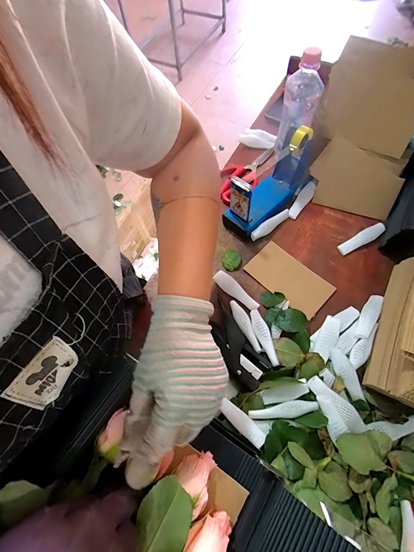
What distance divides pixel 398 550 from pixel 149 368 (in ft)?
1.20

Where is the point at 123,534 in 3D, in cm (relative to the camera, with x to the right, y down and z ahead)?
(-6.0, 18.4, 19.7)

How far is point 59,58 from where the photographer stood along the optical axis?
0.526ft

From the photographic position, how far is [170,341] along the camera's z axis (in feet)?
0.75

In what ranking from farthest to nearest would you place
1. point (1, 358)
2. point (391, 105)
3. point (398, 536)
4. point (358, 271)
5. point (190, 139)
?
1. point (391, 105)
2. point (358, 271)
3. point (398, 536)
4. point (190, 139)
5. point (1, 358)

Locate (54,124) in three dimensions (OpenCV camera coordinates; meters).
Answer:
(-0.089, -0.089, 0.162)

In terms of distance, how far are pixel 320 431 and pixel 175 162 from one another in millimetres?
365

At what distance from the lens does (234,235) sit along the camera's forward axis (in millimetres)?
525

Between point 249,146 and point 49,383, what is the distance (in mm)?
601

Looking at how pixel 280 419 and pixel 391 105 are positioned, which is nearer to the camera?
pixel 280 419

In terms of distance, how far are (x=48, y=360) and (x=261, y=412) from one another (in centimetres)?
27.7

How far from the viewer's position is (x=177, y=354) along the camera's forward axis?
222 millimetres

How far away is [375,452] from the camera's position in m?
0.33

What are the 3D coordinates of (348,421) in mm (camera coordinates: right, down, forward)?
(174, 178, 339)

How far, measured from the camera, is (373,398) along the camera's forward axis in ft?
1.20

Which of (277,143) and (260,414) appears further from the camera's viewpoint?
(277,143)

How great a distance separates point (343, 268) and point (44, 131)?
0.47 m

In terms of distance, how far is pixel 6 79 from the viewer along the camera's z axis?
141 mm

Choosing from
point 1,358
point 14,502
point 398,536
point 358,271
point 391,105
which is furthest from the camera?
point 391,105

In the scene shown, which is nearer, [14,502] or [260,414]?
[14,502]

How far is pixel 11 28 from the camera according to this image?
133mm

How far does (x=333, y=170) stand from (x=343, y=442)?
0.50 metres

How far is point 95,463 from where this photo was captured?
0.24 meters
